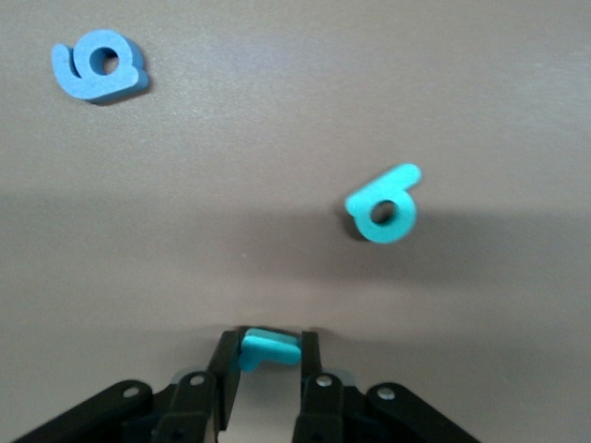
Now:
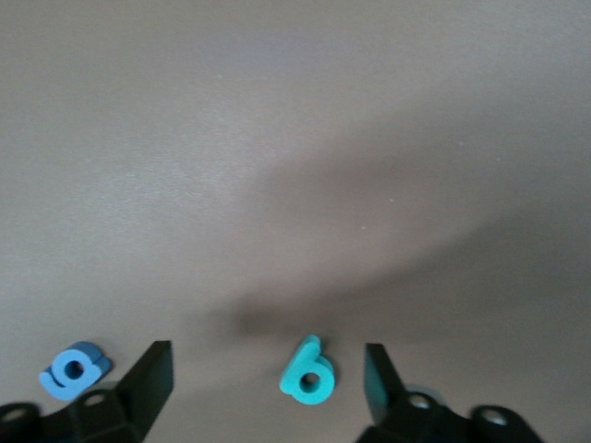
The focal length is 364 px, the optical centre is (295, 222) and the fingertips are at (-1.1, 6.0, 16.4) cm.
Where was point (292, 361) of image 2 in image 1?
[372, 182]
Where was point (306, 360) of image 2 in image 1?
[394, 184]
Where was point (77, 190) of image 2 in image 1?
out of view
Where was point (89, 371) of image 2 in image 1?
[124, 72]
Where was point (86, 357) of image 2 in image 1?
[128, 51]
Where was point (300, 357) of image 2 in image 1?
[387, 178]
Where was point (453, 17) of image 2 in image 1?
out of view
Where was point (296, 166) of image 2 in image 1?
out of view
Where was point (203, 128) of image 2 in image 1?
out of view
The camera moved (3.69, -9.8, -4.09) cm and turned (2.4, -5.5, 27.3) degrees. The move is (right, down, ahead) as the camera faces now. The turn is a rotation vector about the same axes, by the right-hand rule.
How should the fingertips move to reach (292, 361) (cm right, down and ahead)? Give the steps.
In image 1: (372, 182)
Lens distortion: small
Corrected for the turn = (372, 182) rotated by (-2.4, 5.5, -27.3) degrees = (383, 157)
Shift in y = 157 − 361 = -204 px
Pixels from centre = 157 − 222 = -65 px
Depth = (focal length × move down − pixels from centre × move ahead) ÷ shift = (364 × (-9.8) − (-65) × (-4.09)) ÷ (-204) = (-3567.2 − 265.85) ÷ (-204) = -3833.05 ÷ (-204) = 18.8 cm
Right of the camera = (x − centre x) × depth ÷ focal length = (292 − 295) × 18.8 ÷ 364 = -0.2 cm
Down from the camera = (y − centre y) × depth ÷ focal length = (361 − 222) × 18.8 ÷ 364 = 7.2 cm
Offset = (right, down, depth) − fingertips = (-0.2, 7.2, 18.8) − (-1.1, 6.0, 16.4) = (0.9, 1.2, 2.4) cm
Between the fingers? no
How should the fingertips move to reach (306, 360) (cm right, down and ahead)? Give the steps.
In image 1: (394, 184)
Lens distortion: small
Corrected for the turn = (394, 184) rotated by (-2.4, 5.5, -27.3) degrees = (405, 148)
Shift in y = 148 − 360 = -212 px
Pixels from centre = 148 − 222 = -74 px
Depth = (focal length × move down − pixels from centre × move ahead) ÷ shift = (364 × (-9.8) − (-74) × (-4.09)) ÷ (-212) = (-3567.2 − 302.66) ÷ (-212) = -3869.86 ÷ (-212) = 18.3 cm
Right of the camera = (x − centre x) × depth ÷ focal length = (306 − 295) × 18.3 ÷ 364 = 0.6 cm
Down from the camera = (y − centre y) × depth ÷ focal length = (360 − 222) × 18.3 ÷ 364 = 6.9 cm
Offset = (right, down, depth) − fingertips = (0.6, 6.9, 18.3) − (-1.1, 6.0, 16.4) = (1.7, 0.9, 1.9) cm
Between the fingers? no
